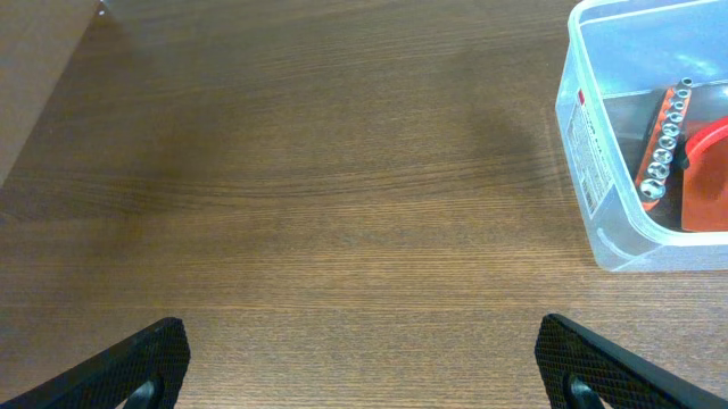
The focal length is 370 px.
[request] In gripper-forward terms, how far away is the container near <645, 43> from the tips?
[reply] about 23.6 centimetres
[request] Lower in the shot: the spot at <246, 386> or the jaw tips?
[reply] the spot at <246, 386>
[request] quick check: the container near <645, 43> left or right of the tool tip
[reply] right
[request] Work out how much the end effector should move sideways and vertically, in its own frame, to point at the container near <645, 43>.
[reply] 21.4 centimetres right, 6.1 centimetres up
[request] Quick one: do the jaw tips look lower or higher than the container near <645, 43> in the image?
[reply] lower
